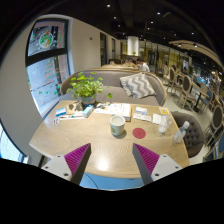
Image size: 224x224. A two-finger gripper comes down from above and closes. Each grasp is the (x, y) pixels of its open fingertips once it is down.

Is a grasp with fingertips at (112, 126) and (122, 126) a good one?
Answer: No

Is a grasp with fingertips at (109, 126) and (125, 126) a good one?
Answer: Yes

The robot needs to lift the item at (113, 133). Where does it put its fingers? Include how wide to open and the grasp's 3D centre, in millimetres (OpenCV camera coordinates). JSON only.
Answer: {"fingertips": [[109, 126], [125, 126]], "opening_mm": 90, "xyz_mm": [31, 84, 495]}

